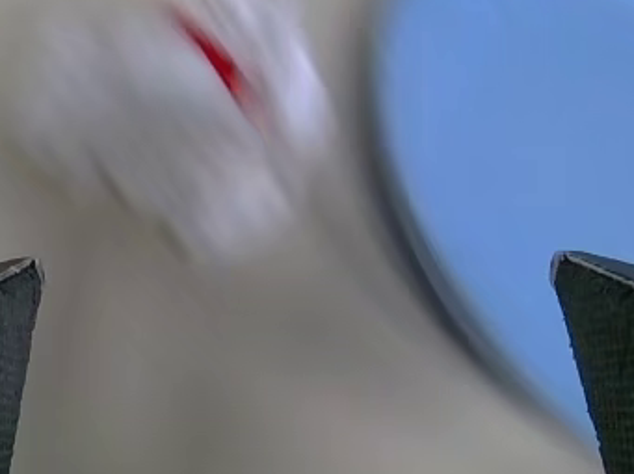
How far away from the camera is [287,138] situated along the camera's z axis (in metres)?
0.164

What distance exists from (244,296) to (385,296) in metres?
0.037

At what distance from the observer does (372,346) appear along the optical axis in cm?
17.8

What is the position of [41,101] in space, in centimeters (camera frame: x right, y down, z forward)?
(-6.4, -3.2, 16.6)

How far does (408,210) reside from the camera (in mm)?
182

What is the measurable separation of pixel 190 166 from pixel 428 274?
0.063 meters

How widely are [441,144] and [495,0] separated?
0.226 feet

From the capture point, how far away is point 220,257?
173mm

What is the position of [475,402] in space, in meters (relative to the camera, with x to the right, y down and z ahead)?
(0.037, 0.039, 0.180)

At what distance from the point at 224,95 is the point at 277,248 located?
0.139 ft

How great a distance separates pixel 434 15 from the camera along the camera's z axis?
22.0 centimetres

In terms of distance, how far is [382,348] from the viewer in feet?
0.585

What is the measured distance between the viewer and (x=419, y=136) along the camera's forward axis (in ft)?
0.653

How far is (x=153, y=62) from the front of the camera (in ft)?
0.502

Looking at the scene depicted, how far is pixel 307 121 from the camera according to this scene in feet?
0.555

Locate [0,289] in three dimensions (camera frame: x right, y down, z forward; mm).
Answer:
(-37, 6, 83)

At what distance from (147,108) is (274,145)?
0.029 metres

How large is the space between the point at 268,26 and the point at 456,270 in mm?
72
